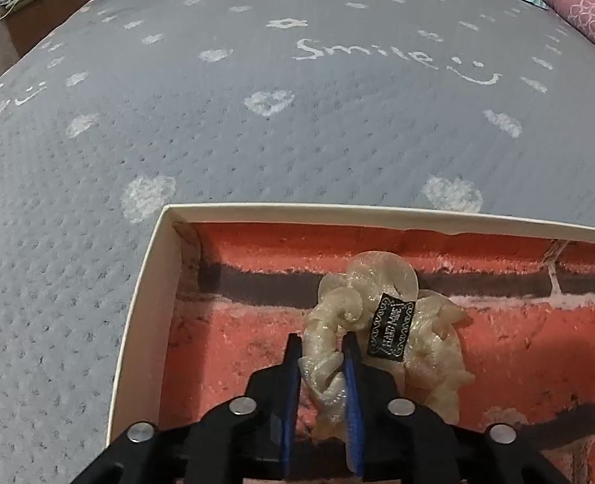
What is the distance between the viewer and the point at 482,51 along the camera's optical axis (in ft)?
1.143

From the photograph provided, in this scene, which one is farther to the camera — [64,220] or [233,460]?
[64,220]

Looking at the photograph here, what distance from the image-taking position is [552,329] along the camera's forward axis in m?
0.135

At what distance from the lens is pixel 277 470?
0.060 metres

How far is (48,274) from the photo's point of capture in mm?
166

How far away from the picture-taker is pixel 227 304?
15.0 cm

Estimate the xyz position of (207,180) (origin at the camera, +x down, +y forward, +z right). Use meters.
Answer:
(-0.039, 0.202, -0.056)

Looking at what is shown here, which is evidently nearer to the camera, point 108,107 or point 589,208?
point 589,208

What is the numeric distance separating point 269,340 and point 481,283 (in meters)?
0.110

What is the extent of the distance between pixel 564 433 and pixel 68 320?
26.8 cm

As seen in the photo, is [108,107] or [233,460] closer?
[233,460]

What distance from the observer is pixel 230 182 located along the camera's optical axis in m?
0.198

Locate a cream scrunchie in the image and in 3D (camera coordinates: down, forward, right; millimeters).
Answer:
(391,335), at (36, 120, 36)

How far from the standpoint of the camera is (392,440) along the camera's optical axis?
6.4 centimetres

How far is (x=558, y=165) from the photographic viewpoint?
0.213 m

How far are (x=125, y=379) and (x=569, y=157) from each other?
0.356 m

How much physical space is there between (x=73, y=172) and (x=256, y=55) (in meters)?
0.214

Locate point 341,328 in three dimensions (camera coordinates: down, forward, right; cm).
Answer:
(3.1, 11.4, 1.5)
